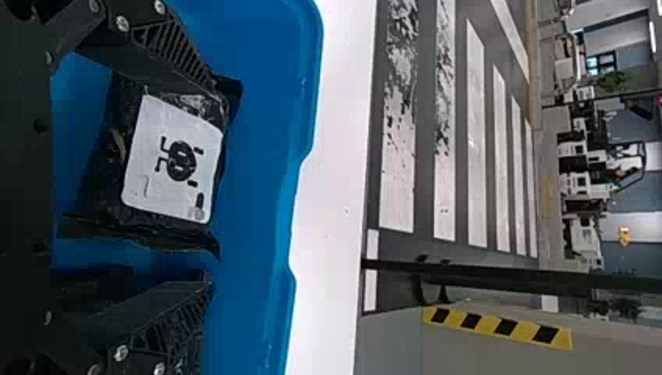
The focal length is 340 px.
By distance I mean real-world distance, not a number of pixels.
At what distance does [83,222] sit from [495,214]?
398.4cm

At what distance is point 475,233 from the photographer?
311.0 cm

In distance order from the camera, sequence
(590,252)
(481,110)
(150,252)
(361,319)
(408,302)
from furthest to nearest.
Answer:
(590,252)
(481,110)
(408,302)
(361,319)
(150,252)

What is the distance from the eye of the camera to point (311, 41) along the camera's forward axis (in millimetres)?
256

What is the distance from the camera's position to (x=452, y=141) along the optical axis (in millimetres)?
2807

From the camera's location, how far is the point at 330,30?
397mm

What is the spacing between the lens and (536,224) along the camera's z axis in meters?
5.45

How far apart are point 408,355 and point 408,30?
2099 millimetres

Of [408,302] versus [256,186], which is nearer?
[256,186]

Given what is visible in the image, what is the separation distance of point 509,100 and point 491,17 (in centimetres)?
111.6

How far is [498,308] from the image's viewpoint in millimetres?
2222

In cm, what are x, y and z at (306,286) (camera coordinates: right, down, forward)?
(-2.9, 9.9, 33.4)

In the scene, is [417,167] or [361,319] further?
[417,167]

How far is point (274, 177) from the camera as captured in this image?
0.24 metres

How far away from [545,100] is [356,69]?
6.66 meters

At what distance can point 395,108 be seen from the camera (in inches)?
82.51

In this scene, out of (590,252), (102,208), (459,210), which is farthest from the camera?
(590,252)

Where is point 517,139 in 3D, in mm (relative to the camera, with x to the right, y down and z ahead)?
(2614, -666, 4848)

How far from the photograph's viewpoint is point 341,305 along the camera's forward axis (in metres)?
0.37

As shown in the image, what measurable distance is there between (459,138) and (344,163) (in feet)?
9.23

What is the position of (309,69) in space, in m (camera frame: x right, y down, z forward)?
(-0.019, -0.087, 0.253)

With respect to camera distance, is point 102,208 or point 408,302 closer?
point 102,208

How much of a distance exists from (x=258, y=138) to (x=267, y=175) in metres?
0.03
